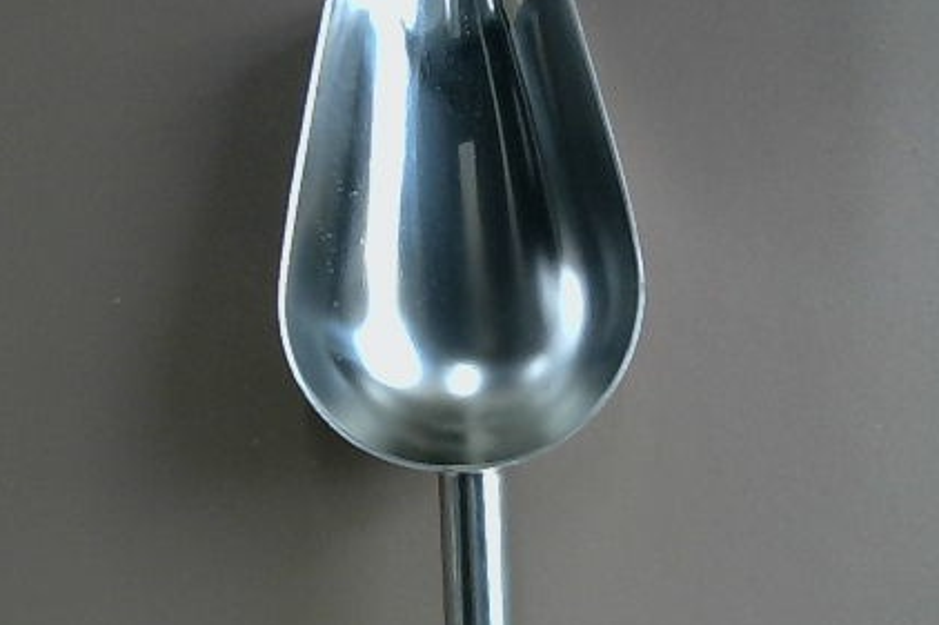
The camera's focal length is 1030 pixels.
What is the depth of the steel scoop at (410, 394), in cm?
27.5
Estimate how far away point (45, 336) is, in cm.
31.5
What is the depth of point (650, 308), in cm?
30.8
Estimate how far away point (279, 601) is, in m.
0.316
